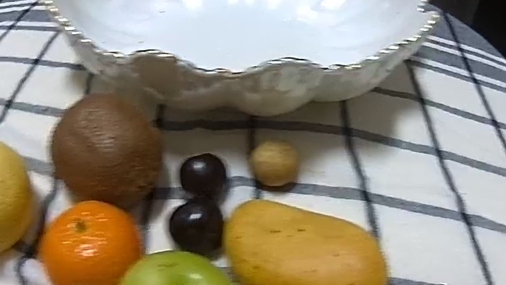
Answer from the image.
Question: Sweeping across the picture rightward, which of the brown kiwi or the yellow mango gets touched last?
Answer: the yellow mango

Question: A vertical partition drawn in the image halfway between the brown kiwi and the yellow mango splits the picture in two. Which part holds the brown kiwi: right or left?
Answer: left

